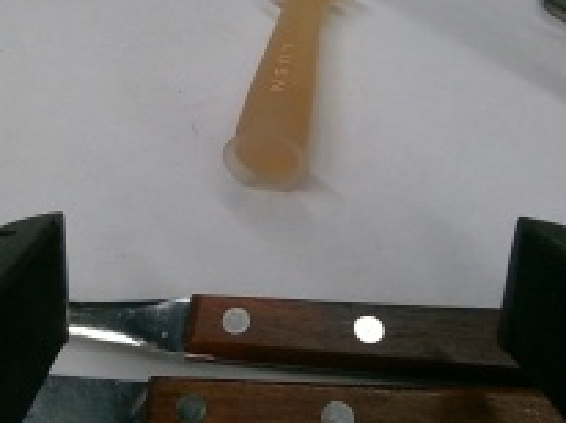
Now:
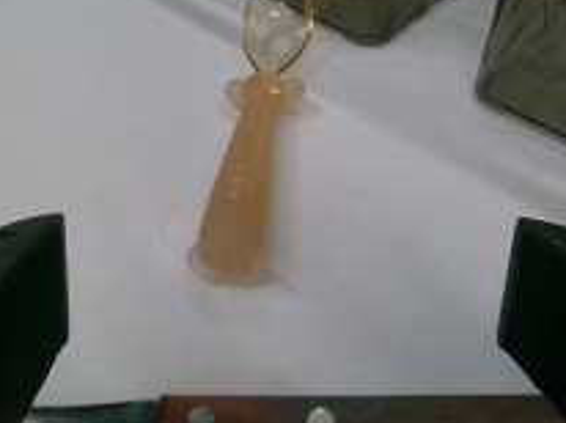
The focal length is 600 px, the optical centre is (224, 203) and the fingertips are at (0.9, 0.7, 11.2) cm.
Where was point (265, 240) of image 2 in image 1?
[308, 139]
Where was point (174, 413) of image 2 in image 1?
[206, 314]
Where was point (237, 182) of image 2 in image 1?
[281, 74]
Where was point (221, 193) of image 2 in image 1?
[261, 87]
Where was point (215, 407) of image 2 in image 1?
[252, 310]
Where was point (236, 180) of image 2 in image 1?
[280, 72]
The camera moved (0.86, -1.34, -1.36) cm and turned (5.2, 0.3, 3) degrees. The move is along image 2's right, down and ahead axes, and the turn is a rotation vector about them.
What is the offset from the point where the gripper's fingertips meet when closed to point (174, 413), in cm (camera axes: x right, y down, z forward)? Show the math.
Same point in image 1: (206, 314)
Lens distortion: small
Corrected for the turn = (206, 314) rotated by (-5.2, -0.3, -3) degrees = (210, 372)
Disparity in y = 372 − 413 = -41 px
Pixels from centre = 372 − 203 = 169 px
Depth = (focal length × move down − pixels from centre × move ahead) ÷ disparity = (600 × (-1.34) − 169 × (-1.36)) ÷ (-41) = (-804 − (-229.84)) ÷ (-41) = -574.16 ÷ (-41) = 14.0 cm
Right of the camera = (x − centre x) × depth ÷ focal length = (174 − 224) × 14.0 ÷ 600 = -1.2 cm
Down from the camera = (y − centre y) × depth ÷ focal length = (413 − 203) × 14.0 ÷ 600 = 4.9 cm
From the fingertips = (right, down, depth) − fingertips = (-1.2, 4.9, 14.0) − (0.9, 0.7, 11.2) = (-2.1, 4.2, 2.8) cm
Would closing now pinch that exact spot? no
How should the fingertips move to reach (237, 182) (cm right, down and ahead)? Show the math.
Same point in image 1: (281, 74)
Lens distortion: small
Corrected for the turn = (281, 74) rotated by (-5.2, -0.3, -3) degrees = (272, 127)
Disparity in y = 127 − 182 = -55 px
Pixels from centre = 127 − 203 = -76 px
Depth = (focal length × move down − pixels from centre × move ahead) ÷ disparity = (600 × (-1.34) − (-76) × (-1.36)) ÷ (-55) = (-804 − 103.36) ÷ (-55) = -907.36 ÷ (-55) = 16.5 cm
Right of the camera = (x − centre x) × depth ÷ focal length = (237 − 224) × 16.5 ÷ 600 = 0.4 cm
Down from the camera = (y − centre y) × depth ÷ focal length = (182 − 203) × 16.5 ÷ 600 = -0.6 cm
From the fingertips = (right, down, depth) − fingertips = (0.4, -0.6, 16.5) − (0.9, 0.7, 11.2) = (-0.5, -1.3, 5.3) cm
Would closing now pinch that exact spot? no
